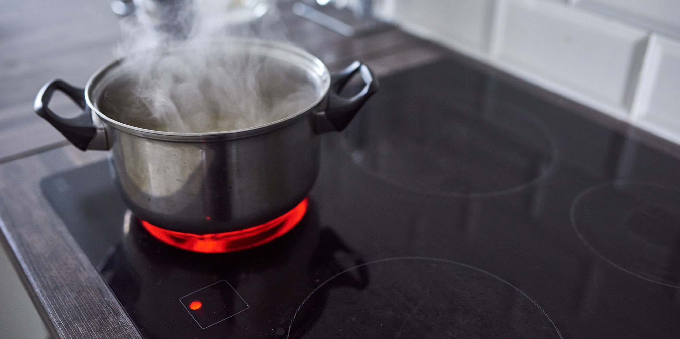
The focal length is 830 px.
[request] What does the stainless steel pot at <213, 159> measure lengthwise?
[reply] 0.252 m
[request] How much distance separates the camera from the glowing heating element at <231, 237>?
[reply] 0.731 m
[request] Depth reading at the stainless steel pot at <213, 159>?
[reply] 0.645 m
